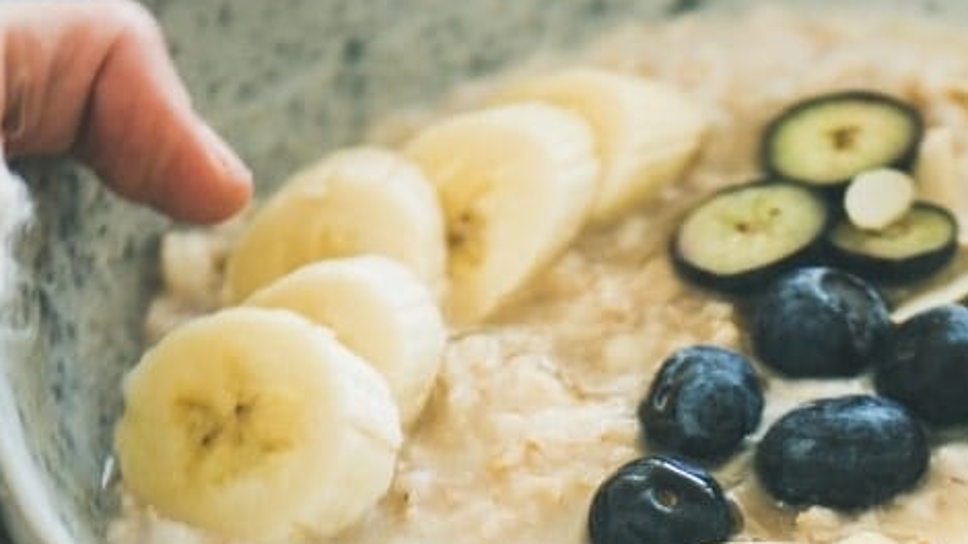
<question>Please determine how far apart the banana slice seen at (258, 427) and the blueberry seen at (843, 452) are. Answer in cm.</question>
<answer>7.2</answer>
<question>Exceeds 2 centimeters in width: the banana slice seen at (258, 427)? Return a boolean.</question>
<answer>True</answer>
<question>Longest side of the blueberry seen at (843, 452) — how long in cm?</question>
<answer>2.1</answer>
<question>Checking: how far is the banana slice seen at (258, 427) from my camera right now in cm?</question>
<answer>41.2</answer>
